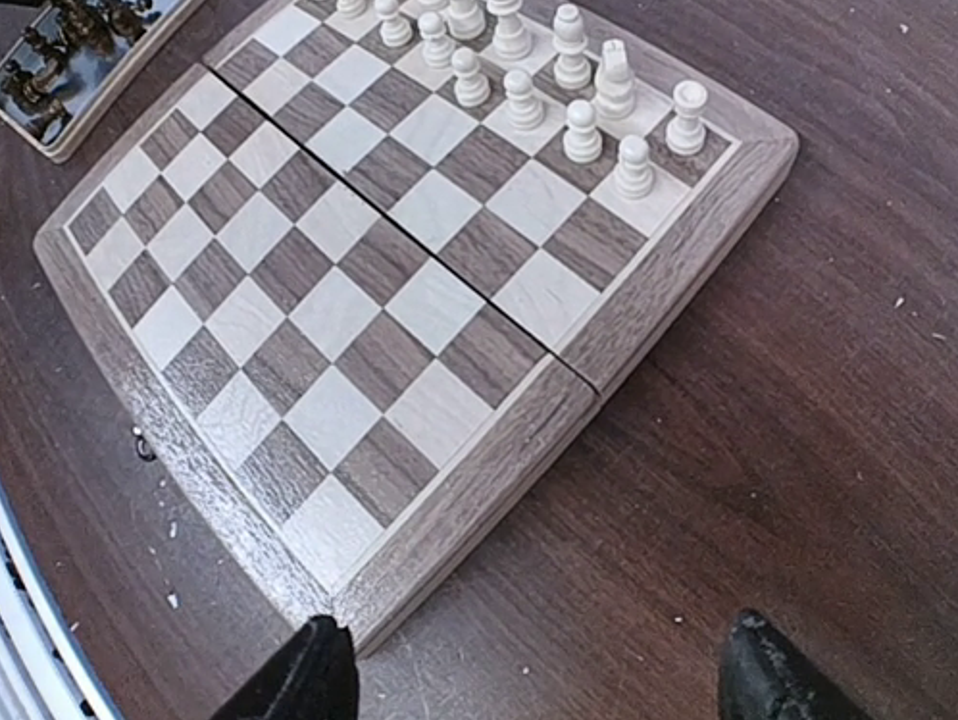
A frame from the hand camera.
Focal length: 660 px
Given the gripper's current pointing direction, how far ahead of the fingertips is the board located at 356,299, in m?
Around 0.171 m forward.
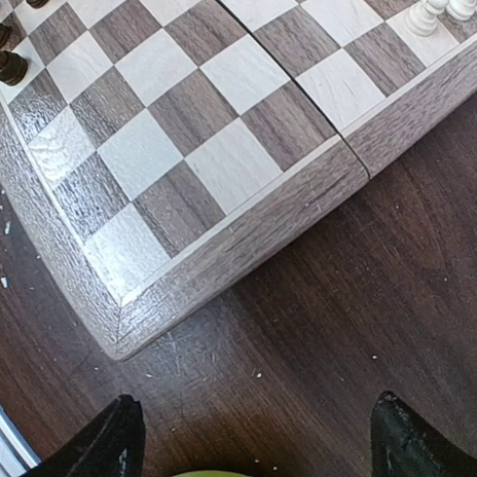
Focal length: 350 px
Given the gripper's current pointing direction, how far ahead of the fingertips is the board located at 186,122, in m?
Around 0.087 m forward.
